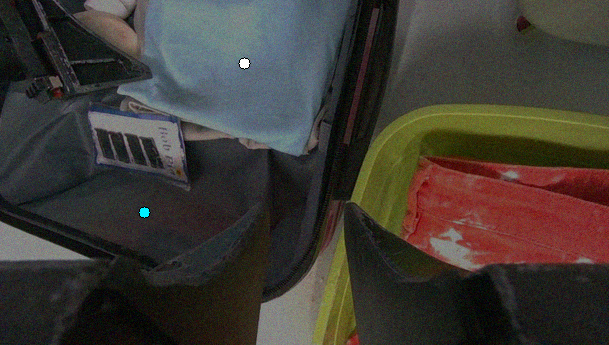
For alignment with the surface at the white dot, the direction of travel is left.
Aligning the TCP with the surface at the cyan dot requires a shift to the left.
